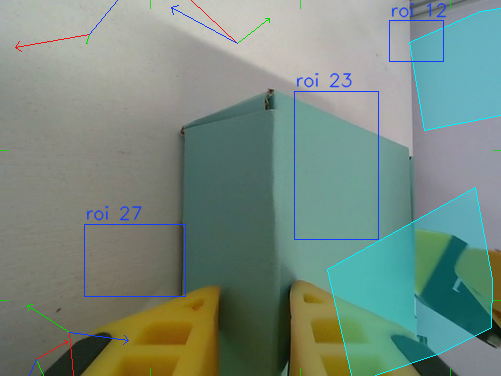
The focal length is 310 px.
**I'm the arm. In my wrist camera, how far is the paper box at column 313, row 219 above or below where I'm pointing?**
1.8 centimeters up

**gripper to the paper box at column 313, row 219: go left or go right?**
right

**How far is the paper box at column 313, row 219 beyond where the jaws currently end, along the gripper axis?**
roughly 1.9 centimeters

